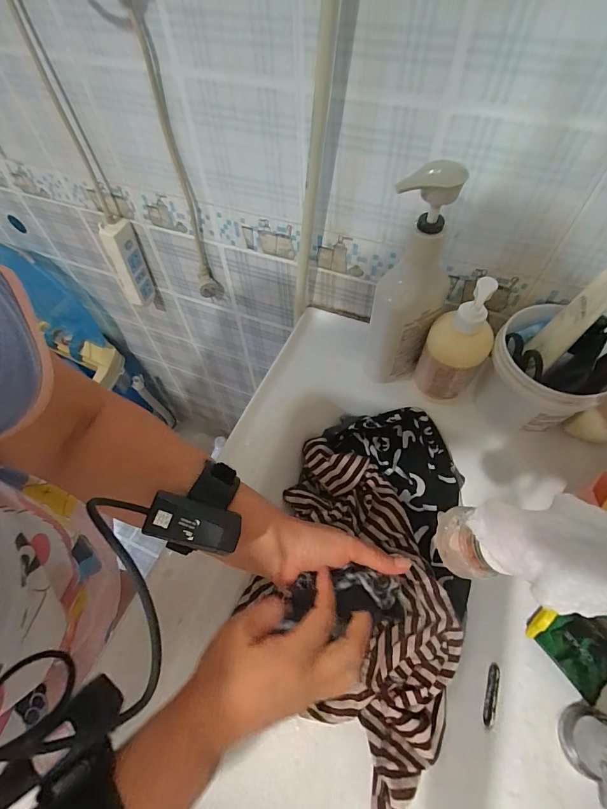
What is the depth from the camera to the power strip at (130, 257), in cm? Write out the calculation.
Edges: (112, 223), (144, 306)
Physical size across the view ≈ 16.8 cm
Size in pixels = √((144 − 112)² + (306 − 223)²) = 89 px
Focal length ≈ 360 px
Depth = focal length × physical size ÷ size in pixels = 360 × 16.8 ÷ 89 = 68.0 cm
